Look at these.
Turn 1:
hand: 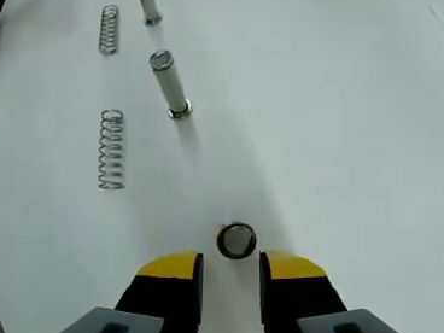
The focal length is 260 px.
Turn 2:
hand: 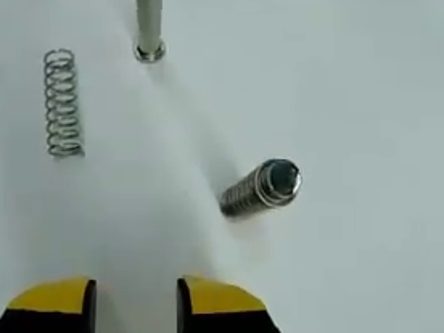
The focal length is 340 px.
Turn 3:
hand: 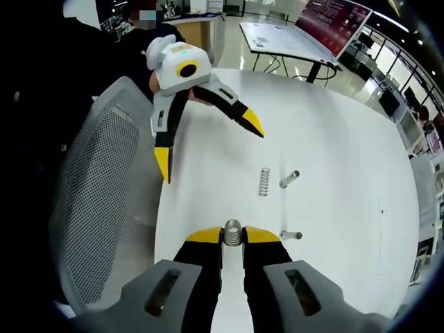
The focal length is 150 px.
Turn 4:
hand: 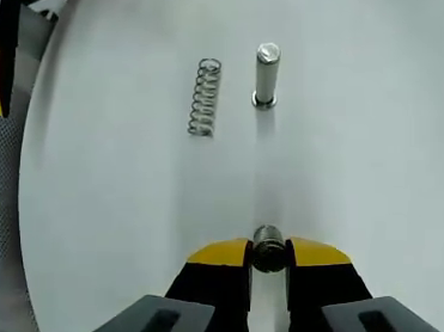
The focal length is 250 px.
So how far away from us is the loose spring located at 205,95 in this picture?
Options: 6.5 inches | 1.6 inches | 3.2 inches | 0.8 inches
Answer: 6.5 inches
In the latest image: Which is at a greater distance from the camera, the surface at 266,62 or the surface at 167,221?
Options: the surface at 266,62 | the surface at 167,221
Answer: the surface at 167,221
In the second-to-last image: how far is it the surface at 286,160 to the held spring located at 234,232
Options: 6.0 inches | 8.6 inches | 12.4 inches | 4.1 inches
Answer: 8.6 inches
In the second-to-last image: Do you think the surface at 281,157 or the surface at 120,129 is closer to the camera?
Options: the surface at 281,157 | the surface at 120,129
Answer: the surface at 120,129
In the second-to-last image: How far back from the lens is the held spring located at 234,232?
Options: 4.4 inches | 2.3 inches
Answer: 4.4 inches
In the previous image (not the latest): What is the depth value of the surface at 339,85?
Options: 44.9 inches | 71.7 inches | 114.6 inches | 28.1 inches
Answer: 71.7 inches
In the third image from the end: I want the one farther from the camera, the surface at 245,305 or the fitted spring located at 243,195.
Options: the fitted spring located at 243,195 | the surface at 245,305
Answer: the fitted spring located at 243,195
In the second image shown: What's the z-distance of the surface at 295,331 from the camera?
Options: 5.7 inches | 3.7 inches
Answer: 5.7 inches
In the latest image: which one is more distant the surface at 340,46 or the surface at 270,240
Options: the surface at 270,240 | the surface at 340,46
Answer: the surface at 340,46
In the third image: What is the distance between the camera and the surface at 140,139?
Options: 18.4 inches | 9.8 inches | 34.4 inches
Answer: 9.8 inches
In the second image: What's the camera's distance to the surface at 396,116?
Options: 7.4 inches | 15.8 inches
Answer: 7.4 inches
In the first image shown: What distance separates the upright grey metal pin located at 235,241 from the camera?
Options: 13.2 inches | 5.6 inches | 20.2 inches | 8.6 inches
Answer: 5.6 inches
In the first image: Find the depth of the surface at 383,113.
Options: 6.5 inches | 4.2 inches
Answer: 6.5 inches
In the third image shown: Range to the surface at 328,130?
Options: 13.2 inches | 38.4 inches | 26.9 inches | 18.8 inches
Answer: 13.2 inches
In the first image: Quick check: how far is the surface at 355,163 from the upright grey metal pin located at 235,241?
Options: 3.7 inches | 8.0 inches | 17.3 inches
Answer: 3.7 inches
